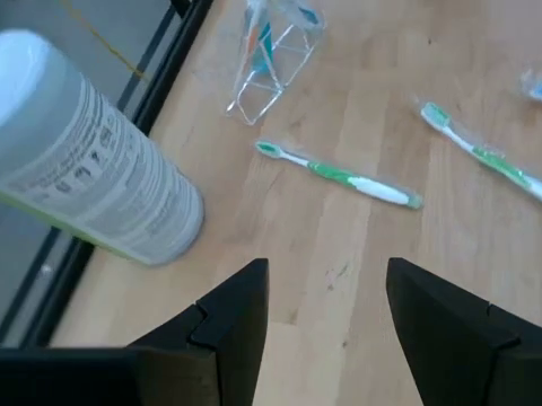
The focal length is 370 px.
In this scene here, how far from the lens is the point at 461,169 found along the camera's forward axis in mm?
334

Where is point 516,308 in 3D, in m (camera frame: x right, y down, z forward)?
(0.191, 0.082, 0.270)

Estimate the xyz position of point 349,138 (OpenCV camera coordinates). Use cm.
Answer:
(8.5, -7.0, 38.9)

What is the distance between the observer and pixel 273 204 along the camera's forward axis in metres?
0.381

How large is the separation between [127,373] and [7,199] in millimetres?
277

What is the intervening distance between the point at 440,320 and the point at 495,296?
0.845 ft

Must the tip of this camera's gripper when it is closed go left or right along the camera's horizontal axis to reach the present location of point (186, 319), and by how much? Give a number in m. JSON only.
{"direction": "left", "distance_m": 0.032}

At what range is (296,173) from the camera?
15.36 inches

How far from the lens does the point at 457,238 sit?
0.307 meters

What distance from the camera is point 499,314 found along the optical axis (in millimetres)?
67

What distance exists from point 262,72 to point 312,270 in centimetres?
27.3

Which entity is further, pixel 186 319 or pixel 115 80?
pixel 115 80

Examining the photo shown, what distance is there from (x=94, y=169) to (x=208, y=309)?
0.228 m

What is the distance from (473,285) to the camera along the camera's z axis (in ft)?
0.941

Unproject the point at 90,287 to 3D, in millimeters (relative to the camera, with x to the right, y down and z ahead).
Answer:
(-196, 92, 408)

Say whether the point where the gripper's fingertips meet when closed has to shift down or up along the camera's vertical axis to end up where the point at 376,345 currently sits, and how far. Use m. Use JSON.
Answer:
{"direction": "down", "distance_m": 0.096}

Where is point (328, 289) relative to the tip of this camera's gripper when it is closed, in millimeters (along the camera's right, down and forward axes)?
(35, 57, 215)

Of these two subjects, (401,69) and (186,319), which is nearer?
(186,319)

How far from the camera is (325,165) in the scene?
37.8 centimetres

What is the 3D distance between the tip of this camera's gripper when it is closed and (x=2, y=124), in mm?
211

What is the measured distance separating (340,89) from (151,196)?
24.6 centimetres

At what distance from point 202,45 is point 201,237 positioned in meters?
0.306

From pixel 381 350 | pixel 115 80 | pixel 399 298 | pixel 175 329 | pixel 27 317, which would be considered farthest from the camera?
pixel 115 80

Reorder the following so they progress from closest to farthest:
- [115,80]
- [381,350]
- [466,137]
[381,350] → [466,137] → [115,80]

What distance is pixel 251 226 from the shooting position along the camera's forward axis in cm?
37.8

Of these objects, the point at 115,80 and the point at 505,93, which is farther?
the point at 115,80

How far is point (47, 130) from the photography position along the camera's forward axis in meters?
0.233
